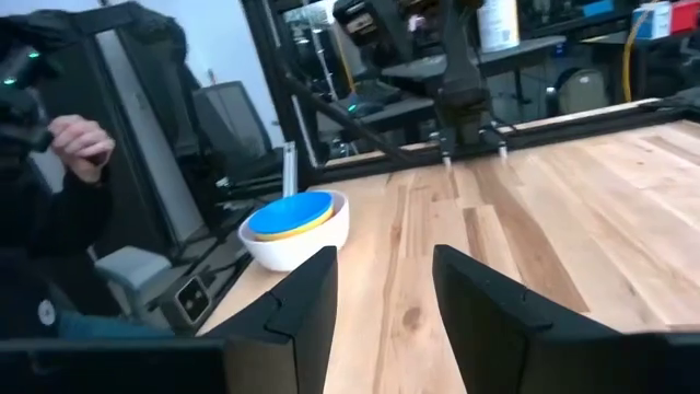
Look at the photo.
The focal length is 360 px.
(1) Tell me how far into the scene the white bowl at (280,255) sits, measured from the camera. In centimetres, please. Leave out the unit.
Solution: 47.0
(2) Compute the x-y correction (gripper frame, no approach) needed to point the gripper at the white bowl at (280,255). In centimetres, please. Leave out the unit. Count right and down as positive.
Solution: (-11.2, 18.0)
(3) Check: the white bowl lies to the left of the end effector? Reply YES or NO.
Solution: YES
